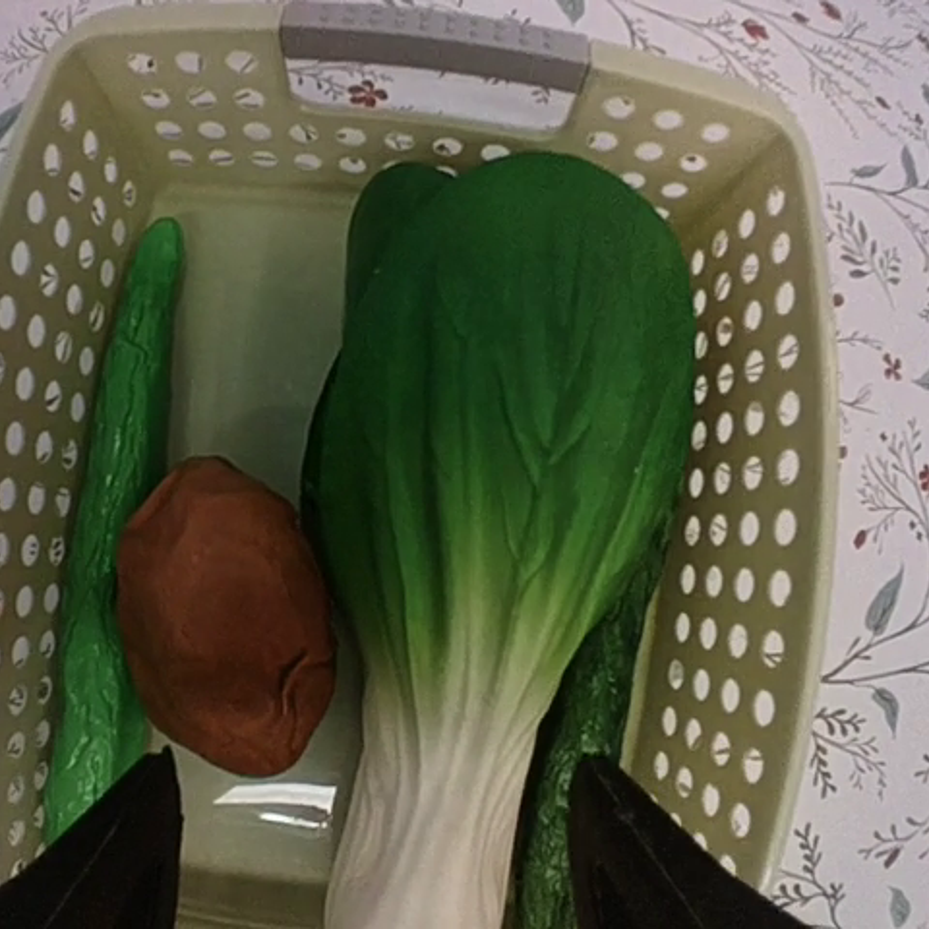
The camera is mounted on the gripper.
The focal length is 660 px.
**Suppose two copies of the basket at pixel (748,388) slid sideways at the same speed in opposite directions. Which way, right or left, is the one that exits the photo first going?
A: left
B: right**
B

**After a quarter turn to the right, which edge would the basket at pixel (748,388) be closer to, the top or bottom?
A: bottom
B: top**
A

